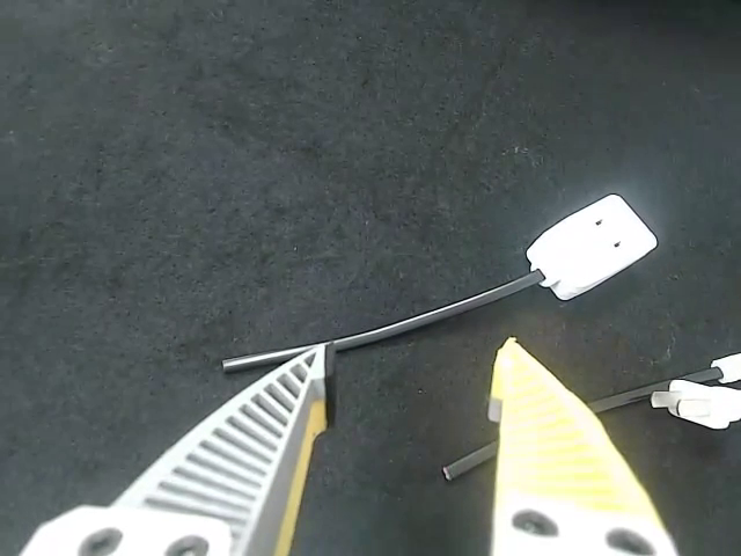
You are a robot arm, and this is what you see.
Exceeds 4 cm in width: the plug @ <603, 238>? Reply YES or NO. NO
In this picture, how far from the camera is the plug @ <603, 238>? ~21.7 cm
